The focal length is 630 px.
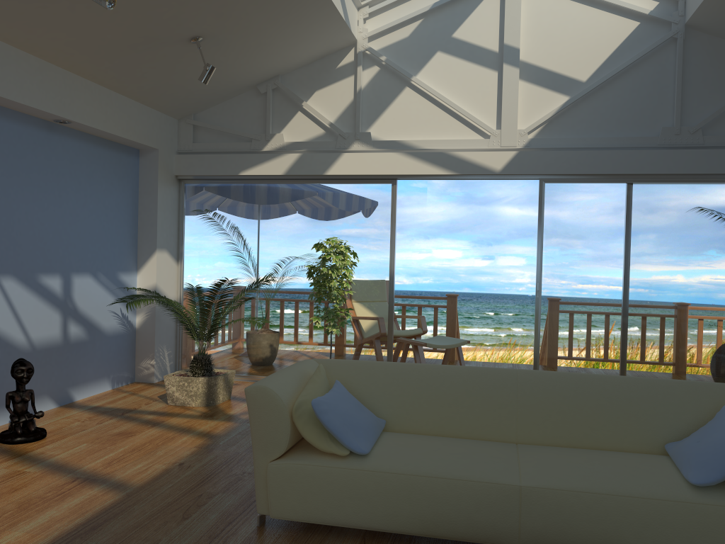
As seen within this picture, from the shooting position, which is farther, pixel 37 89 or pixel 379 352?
pixel 379 352

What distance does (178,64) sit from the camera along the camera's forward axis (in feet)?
16.7

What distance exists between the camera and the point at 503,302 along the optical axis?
12.0m

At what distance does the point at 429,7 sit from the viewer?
567 cm

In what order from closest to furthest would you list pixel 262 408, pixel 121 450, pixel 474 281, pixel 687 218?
pixel 262 408
pixel 121 450
pixel 687 218
pixel 474 281

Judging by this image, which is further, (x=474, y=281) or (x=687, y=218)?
(x=474, y=281)

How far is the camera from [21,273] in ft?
14.8

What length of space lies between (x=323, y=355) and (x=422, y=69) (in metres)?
2.82

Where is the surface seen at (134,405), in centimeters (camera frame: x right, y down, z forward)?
(-183, 107, 504)

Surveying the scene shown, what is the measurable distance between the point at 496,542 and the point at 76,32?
4002 mm

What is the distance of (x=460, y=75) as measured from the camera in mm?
5679

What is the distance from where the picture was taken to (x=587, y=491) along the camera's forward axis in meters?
2.49

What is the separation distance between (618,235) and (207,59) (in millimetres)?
3769

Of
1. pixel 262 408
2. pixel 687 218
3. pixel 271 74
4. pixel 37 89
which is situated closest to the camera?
pixel 262 408

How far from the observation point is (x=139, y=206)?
5.93m

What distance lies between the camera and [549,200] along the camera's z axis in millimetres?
5500

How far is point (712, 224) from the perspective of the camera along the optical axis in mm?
5229

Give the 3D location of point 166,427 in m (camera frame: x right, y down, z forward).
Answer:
(-1.39, 1.10, 4.43)

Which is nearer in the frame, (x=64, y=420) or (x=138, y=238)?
(x=64, y=420)

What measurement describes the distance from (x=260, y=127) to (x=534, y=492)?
4.56 metres

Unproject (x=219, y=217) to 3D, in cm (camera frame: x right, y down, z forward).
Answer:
(-142, -54, 622)

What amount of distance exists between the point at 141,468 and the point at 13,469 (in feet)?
2.26

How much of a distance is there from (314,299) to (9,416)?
241 centimetres
